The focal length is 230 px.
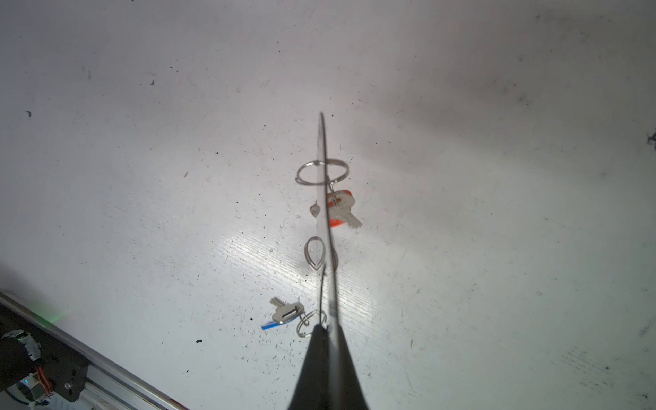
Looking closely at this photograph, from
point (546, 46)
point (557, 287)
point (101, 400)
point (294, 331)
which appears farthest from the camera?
point (101, 400)

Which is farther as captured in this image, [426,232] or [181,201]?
[181,201]

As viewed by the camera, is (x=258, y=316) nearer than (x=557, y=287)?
No

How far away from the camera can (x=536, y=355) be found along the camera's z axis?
0.219 m

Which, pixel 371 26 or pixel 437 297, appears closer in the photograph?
pixel 371 26

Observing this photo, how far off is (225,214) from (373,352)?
8.41 inches

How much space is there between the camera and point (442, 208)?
21.6 centimetres

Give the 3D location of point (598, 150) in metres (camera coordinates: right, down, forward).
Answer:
(0.217, -0.041, 0.186)

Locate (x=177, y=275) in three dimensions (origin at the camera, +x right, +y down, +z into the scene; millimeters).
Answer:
(-184, 81, 288)

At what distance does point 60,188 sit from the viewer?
1.000 ft

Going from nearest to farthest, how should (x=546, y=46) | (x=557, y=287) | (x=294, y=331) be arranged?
(x=546, y=46), (x=557, y=287), (x=294, y=331)

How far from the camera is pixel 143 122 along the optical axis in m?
0.266

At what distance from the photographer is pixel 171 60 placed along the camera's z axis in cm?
24.8

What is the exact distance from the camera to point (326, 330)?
0.091 meters

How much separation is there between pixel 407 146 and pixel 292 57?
13.5 centimetres

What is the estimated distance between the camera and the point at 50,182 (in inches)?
12.08

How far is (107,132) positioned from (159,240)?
0.438 feet

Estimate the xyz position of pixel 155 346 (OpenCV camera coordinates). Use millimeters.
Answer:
(-229, 177, 313)

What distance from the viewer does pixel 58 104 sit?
0.286 m

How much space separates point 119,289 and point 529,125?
0.487 m

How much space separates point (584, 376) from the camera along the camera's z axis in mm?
213

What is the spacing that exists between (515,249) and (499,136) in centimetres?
9.5

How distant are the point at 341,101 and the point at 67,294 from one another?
1.474 ft
